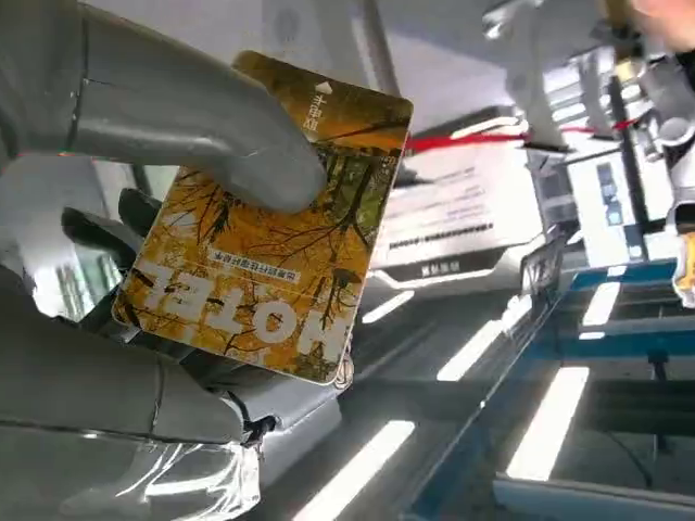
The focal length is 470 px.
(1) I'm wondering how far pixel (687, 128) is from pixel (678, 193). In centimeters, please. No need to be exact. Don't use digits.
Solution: nineteen centimetres
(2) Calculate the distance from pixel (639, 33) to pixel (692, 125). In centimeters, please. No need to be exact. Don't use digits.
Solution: thirty-three centimetres
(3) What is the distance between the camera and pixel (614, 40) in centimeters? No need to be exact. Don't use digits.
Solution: one hundred fifty-eight centimetres
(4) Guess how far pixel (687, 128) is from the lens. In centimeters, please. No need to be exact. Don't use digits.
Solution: one hundred forty-five centimetres
